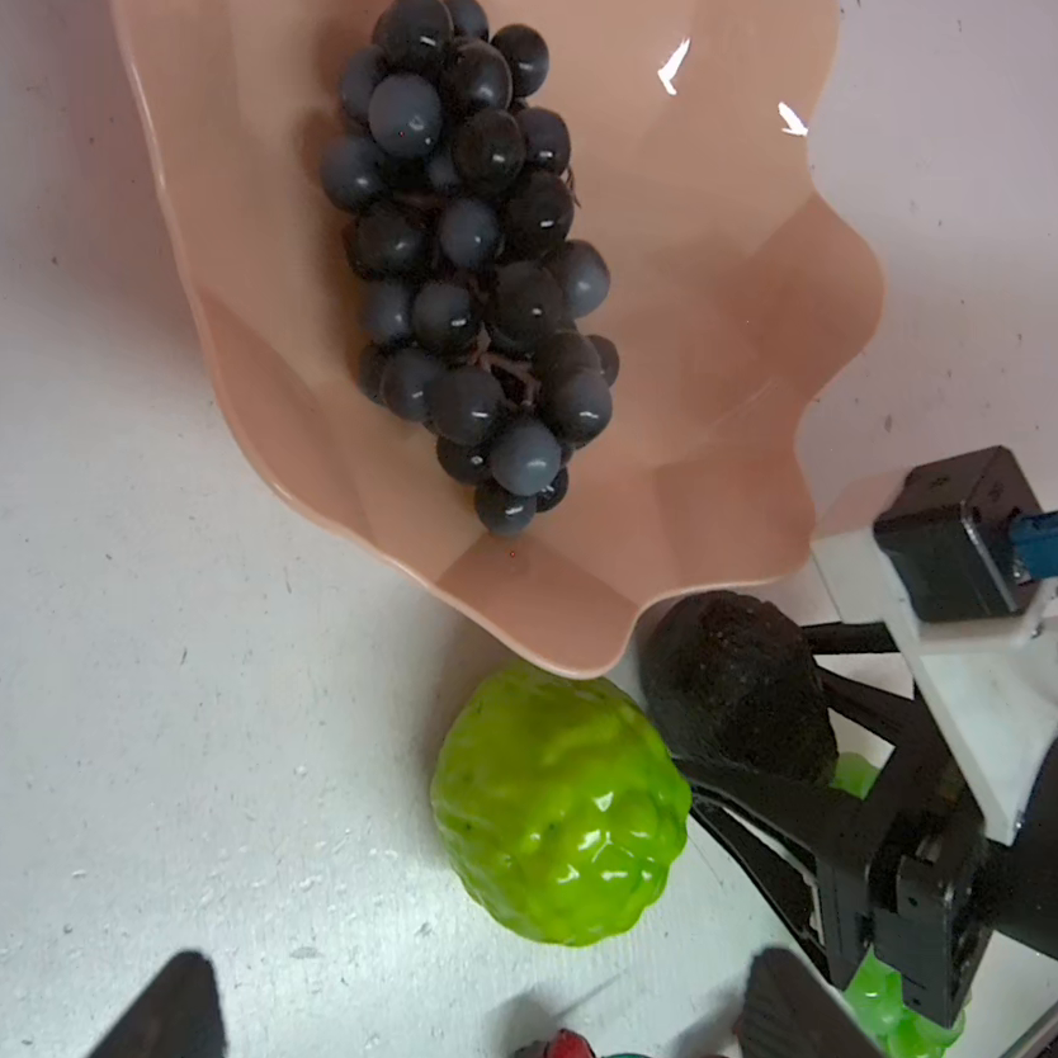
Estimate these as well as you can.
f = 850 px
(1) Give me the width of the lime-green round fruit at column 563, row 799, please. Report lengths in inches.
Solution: about 2.8 in
